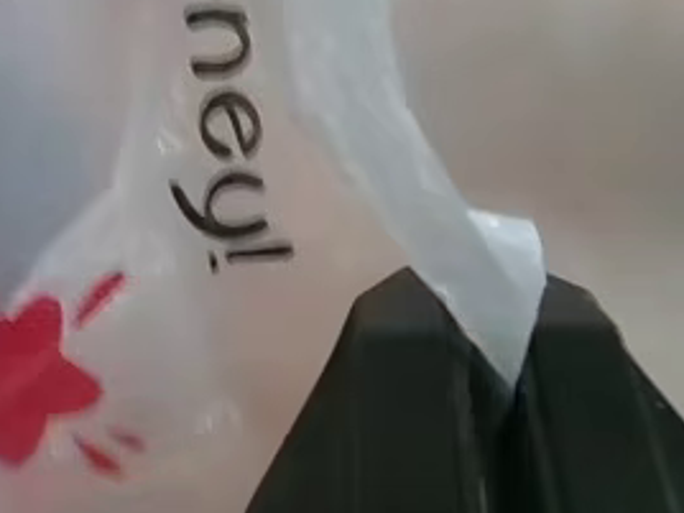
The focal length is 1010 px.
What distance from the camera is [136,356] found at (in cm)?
11.6

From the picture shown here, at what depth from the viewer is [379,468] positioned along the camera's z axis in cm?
6.5

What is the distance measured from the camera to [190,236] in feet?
0.38

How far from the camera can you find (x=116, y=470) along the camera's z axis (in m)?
0.11

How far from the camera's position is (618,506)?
6.4 cm

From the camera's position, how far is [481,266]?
0.261ft

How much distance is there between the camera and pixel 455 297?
0.08 meters

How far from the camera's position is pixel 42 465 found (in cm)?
11.7

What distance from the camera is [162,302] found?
0.12 meters
